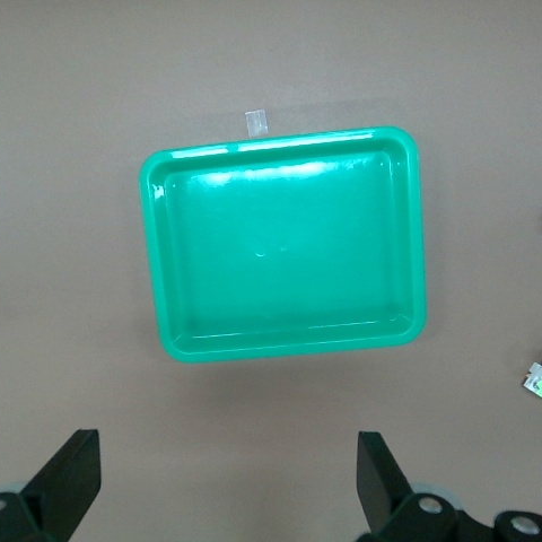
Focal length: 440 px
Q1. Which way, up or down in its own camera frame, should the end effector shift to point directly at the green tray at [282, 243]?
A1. up

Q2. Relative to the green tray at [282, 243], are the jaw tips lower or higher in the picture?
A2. lower

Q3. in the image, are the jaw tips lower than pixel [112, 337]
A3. yes

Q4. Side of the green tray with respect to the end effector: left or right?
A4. right

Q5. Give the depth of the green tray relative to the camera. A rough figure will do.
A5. 22 inches

